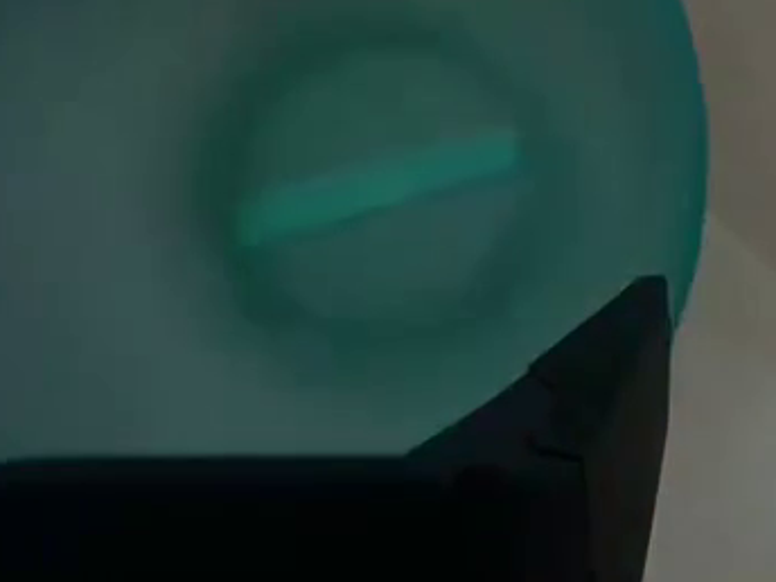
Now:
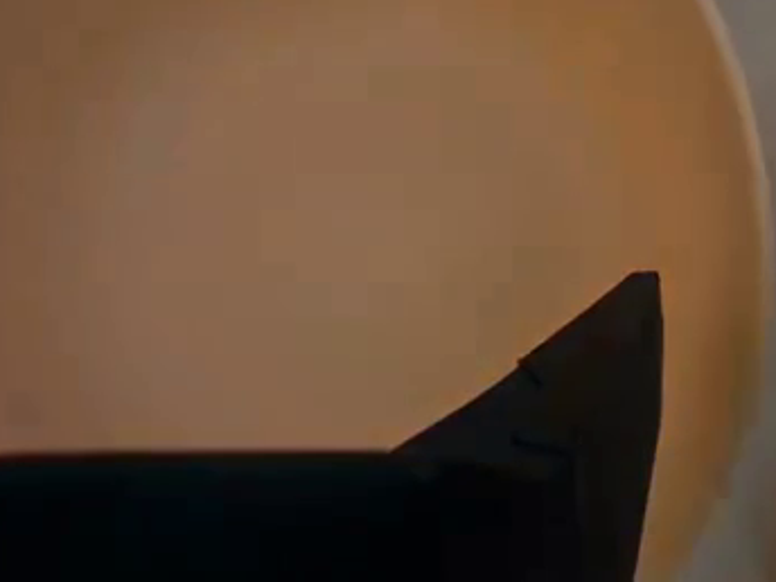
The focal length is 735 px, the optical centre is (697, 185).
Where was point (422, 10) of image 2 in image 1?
out of view
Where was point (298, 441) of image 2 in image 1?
out of view
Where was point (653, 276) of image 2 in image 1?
on the gripper
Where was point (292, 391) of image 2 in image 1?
out of view
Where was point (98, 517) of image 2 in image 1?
on the gripper
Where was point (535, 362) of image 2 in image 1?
on the gripper
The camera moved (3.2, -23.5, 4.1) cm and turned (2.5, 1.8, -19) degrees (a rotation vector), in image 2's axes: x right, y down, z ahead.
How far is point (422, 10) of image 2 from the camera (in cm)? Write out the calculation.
Match in image 1: out of view, so can't triangulate
Estimated depth ~ 16.2 cm
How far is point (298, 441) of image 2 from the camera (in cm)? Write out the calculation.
Match in image 1: out of view, so can't triangulate
Estimated depth ~ 16.2 cm
